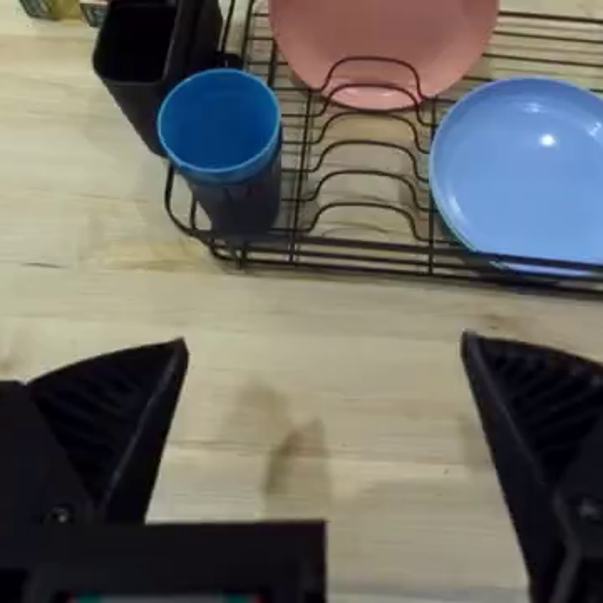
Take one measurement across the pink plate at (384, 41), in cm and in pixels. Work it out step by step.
Physical size ≈ 16.4 cm
Edge pixels: (282, 55), (481, 55)
Size in pixels = 481 − 282 = 199 px
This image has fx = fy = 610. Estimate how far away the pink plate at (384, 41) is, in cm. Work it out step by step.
Depth = focal length × physical size ÷ size in pixels = 610 × 16.4 ÷ 199 = 50.3 cm
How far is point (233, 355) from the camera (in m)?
0.472
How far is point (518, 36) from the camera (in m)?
0.577
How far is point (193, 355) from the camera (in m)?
0.472
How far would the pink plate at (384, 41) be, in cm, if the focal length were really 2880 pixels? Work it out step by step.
Depth = focal length × physical size ÷ size in pixels = 2880 × 16.4 ÷ 199 = 237.3 cm
